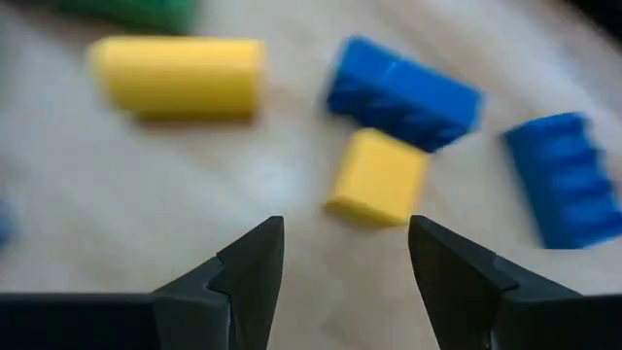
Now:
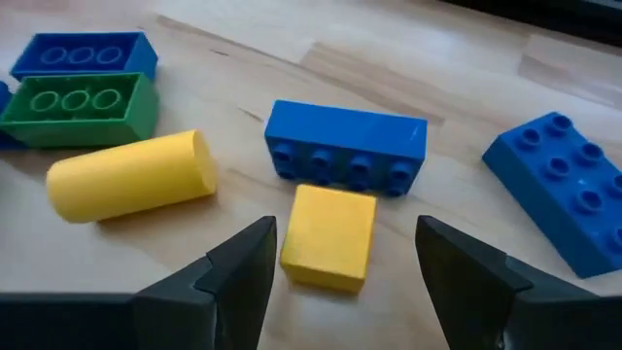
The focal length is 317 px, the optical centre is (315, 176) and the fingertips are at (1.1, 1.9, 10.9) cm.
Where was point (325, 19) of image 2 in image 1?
out of view
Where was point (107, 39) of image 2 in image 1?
out of view
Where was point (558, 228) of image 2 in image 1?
[544, 209]
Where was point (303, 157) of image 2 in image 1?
[364, 101]
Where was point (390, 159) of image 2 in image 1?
[442, 124]
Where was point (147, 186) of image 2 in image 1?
[200, 91]
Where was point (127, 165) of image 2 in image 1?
[184, 65]
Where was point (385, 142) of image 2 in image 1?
[444, 108]
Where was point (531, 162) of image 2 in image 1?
[543, 153]
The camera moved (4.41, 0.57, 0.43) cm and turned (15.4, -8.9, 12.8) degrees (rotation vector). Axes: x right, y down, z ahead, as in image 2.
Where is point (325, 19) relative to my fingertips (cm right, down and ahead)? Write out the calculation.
Same point in image 1: out of view, so can't triangulate
Depth ≈ 21.0 cm
Right of the camera = (x − centre x) × depth ÷ focal length = (325 − 315) × 21.0 ÷ 317 = 0.7 cm
Down from the camera = (y − centre y) × depth ÷ focal length = (19 − 176) × 21.0 ÷ 317 = -10.4 cm
Offset = (right, down, depth) − fingertips = (0.7, -10.4, 21.0) − (1.1, 1.9, 10.9) = (-0.4, -12.3, 10.1) cm
Between the fingers? no
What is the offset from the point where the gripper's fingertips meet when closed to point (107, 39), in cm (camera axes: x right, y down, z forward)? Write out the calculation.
Same point in image 1: out of view, so can't triangulate
Depth ≈ 17.7 cm
Right of the camera ≈ -11.8 cm
Down from the camera ≈ -7.8 cm
Offset = (right, down, depth) − fingertips = (-11.8, -7.8, 17.7) − (1.1, 1.9, 10.9) = (-12.9, -9.7, 6.8) cm
Between the fingers? no
